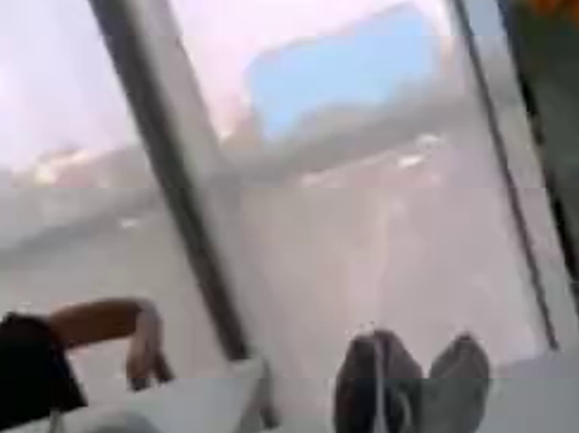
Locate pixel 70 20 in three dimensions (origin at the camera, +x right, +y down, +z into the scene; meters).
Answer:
(-0.475, -0.426, 1.820)

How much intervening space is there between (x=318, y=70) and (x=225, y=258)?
47.6 centimetres

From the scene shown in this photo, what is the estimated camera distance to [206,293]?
1.84 m

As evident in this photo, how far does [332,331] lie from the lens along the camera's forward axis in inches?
71.64

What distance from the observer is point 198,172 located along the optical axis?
1812 millimetres

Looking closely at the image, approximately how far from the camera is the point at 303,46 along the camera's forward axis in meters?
1.71

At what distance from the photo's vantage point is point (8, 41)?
73.16 inches

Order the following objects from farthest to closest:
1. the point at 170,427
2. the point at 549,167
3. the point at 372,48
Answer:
the point at 372,48 → the point at 549,167 → the point at 170,427

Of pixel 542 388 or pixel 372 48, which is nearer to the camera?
pixel 542 388

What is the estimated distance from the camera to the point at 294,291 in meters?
1.82

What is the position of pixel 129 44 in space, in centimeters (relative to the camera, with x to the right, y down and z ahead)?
(-34.2, -37.0, 178.8)

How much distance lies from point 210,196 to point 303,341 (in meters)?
0.40

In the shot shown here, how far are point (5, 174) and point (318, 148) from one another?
0.75 meters

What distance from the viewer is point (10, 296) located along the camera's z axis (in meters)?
1.98

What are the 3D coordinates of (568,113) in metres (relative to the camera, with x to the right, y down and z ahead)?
(0.514, -0.190, 1.431)

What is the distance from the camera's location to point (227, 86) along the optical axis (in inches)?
69.37

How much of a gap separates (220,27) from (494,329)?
0.89m

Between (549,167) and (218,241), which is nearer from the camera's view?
(549,167)

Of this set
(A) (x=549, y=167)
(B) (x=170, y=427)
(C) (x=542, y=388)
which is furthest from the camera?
(A) (x=549, y=167)

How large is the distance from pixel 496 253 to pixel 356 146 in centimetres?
38.5

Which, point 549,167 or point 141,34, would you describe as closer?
point 549,167

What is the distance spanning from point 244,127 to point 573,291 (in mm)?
949

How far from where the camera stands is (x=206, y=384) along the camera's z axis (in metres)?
0.80
